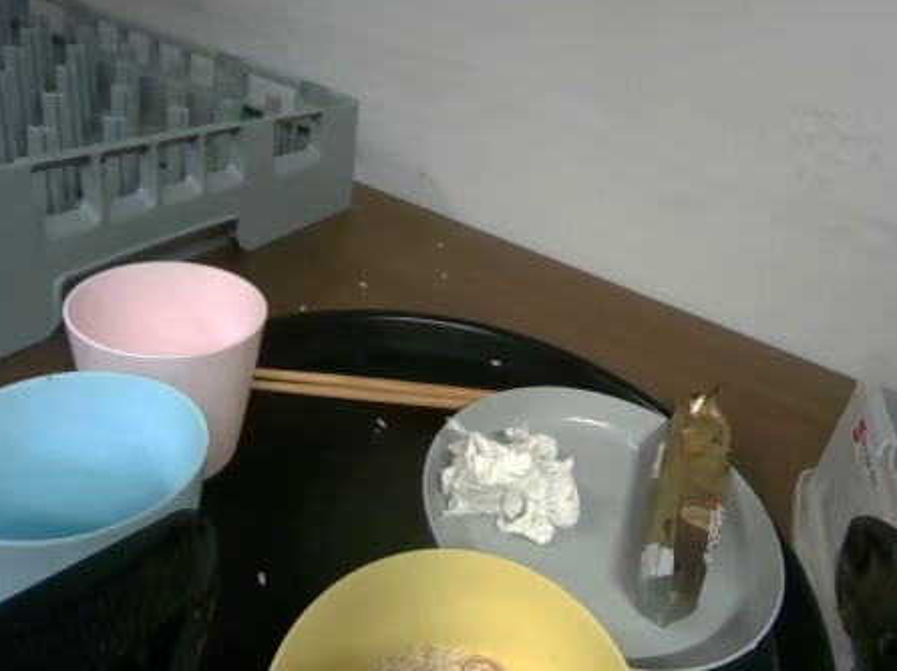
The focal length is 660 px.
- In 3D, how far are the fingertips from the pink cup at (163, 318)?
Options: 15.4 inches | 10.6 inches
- 10.6 inches
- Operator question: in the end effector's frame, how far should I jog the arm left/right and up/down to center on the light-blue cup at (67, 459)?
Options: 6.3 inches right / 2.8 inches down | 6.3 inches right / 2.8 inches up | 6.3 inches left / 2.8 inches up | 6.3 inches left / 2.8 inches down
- 6.3 inches left / 2.8 inches down
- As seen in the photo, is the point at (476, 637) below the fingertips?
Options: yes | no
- yes
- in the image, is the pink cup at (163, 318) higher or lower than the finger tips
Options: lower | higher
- higher
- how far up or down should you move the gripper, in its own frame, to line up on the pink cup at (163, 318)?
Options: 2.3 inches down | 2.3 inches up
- 2.3 inches down
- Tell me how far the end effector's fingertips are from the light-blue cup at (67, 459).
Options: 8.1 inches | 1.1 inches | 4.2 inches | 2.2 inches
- 8.1 inches
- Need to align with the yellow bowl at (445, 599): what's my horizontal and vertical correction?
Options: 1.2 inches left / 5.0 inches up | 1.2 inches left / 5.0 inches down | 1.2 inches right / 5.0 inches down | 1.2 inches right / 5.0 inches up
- 1.2 inches left / 5.0 inches down
